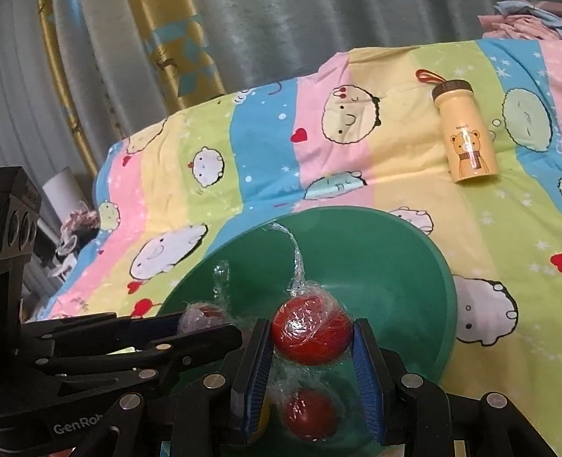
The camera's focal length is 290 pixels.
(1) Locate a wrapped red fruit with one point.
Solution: (312, 330)
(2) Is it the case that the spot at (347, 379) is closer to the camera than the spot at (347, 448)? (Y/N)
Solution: N
